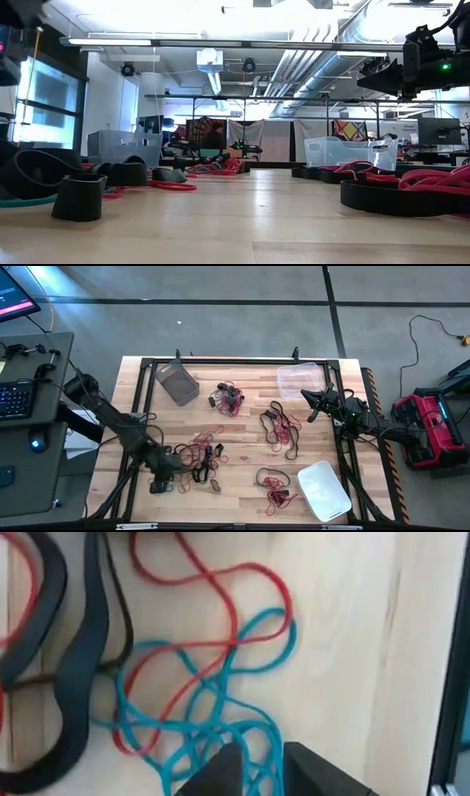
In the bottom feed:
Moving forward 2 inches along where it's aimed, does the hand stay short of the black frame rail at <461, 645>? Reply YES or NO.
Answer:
YES.
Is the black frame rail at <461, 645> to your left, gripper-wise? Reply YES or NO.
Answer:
NO.
